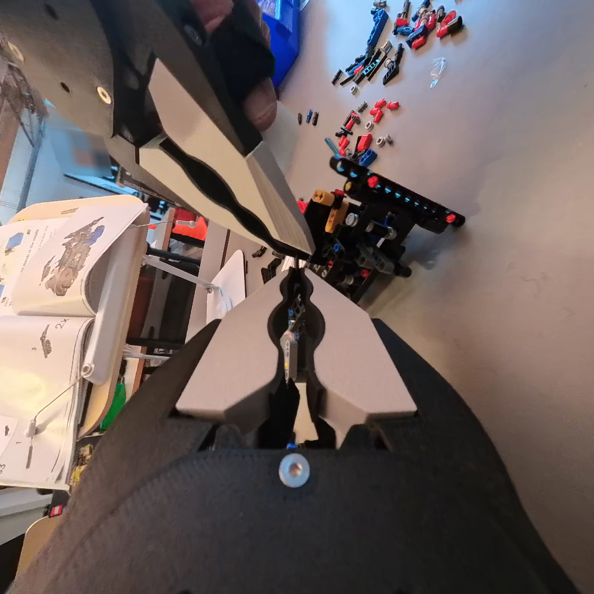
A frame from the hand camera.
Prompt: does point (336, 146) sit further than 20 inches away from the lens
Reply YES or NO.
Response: NO

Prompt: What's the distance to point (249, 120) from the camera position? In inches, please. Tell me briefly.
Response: 4.2 inches.

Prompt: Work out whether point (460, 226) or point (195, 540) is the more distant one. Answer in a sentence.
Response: The farther one is point (460, 226).

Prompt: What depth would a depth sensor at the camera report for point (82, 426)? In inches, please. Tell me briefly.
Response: Close to 11.0 inches.

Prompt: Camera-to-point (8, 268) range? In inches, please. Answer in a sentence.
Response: It's roughly 14.1 inches from the lens.

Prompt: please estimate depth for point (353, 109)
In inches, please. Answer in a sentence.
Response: Its depth is about 10.8 inches.

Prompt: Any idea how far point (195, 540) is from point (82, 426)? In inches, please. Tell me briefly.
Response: About 13.5 inches apart.

